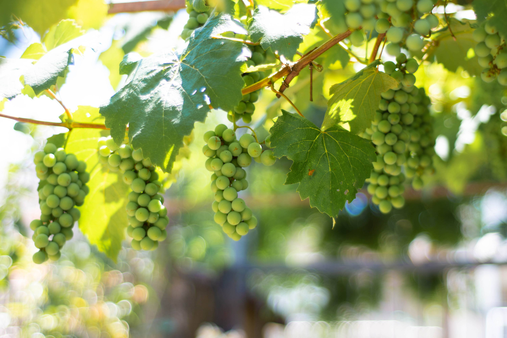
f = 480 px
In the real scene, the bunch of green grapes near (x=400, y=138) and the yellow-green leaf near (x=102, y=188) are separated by 34.5 cm, point to point.
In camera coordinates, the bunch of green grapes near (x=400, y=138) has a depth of 54.2 cm.
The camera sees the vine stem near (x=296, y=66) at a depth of 44.8 cm.
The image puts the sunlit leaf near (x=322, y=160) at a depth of 46.6 cm.
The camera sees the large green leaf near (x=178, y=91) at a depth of 42.1 cm.
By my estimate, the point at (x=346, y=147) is 46.6 cm from the camera.
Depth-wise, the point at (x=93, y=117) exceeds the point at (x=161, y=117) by 12.0 cm.
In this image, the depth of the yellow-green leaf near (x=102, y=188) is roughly 55.1 cm.
